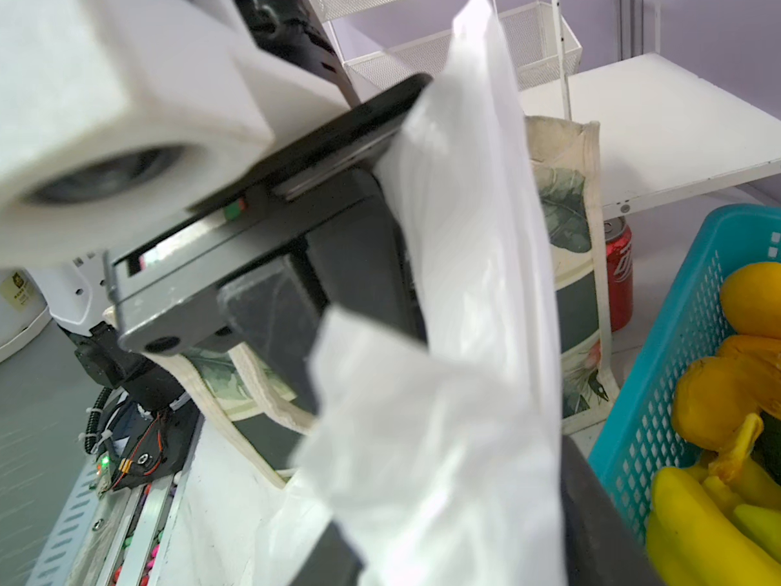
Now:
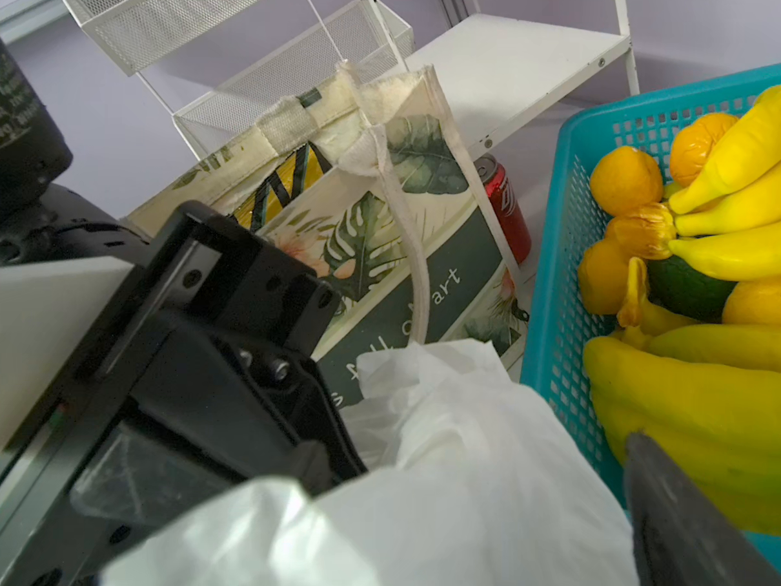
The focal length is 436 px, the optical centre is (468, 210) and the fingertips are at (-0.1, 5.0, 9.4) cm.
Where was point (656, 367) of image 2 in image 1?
[737, 549]
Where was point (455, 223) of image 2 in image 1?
[564, 280]
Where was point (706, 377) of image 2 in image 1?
out of view
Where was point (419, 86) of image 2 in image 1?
[578, 141]
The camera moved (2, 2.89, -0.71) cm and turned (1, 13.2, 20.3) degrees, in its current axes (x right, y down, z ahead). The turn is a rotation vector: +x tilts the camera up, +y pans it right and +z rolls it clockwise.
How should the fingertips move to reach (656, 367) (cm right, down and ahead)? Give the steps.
Match in image 1: (737, 549)
Lens distortion: small, but non-square pixels can throw off triangulation
Depth by eye ≈ 24.5 cm
Right of the camera ≈ 10.6 cm
Down from the camera ≈ 8.3 cm
From the fingertips = (right, down, depth) − fingertips = (10.6, 8.3, 24.5) − (-0.1, 5.0, 9.4) = (10.7, 3.3, 15.1) cm
Between the fingers? no
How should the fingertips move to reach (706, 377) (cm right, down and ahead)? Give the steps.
Match in image 1: out of view, so can't triangulate
Depth by eye ≈ 22.8 cm
Right of the camera ≈ 12.5 cm
Down from the camera ≈ 8.2 cm
From the fingertips = (right, down, depth) − fingertips = (12.5, 8.2, 22.8) − (-0.1, 5.0, 9.4) = (12.6, 3.2, 13.4) cm
Between the fingers? no
